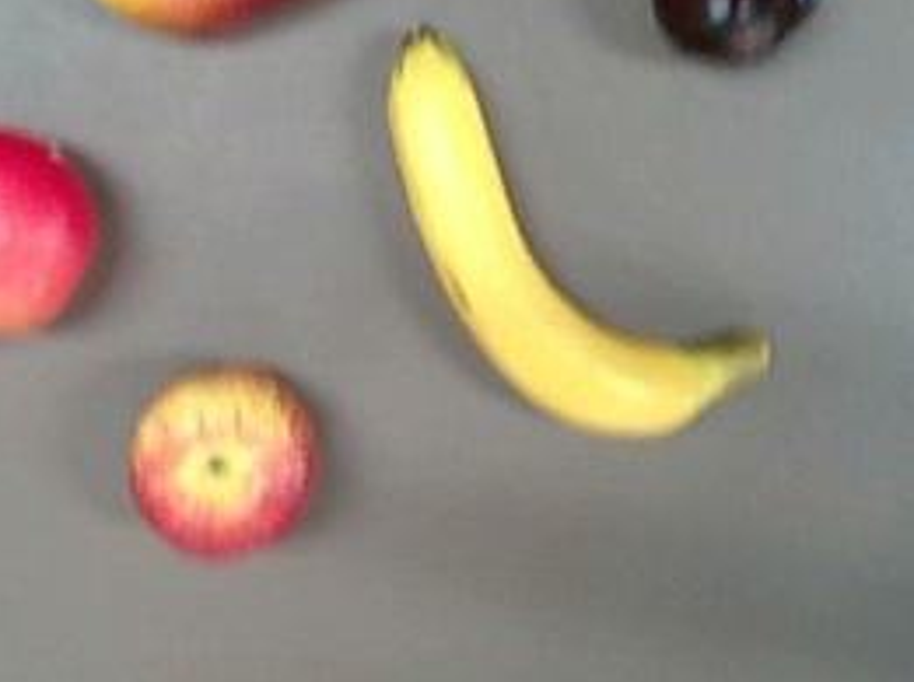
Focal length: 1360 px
Q1. Compute the depth of the banana located at (590, 375) in camera coordinates. Roughly is fine. Tell me briefly.
A1. Maybe 525 millimeters.

Q2. How far is the banana located at (590, 375) from the apple located at (225, 449)? Roughly is fine. Tell me briefly.
A2. Best guess: 144 millimeters.

Q3. How far does the camera sit from the apple located at (225, 449)? Roughly is fine. Tell me briefly.
A3. That's 508 millimeters.

Q4. Before I do anything, I need to know how wide the apple located at (225, 449) is. Roughly is fine. Tell me briefly.
A4. I'd put it at 70 millimeters.

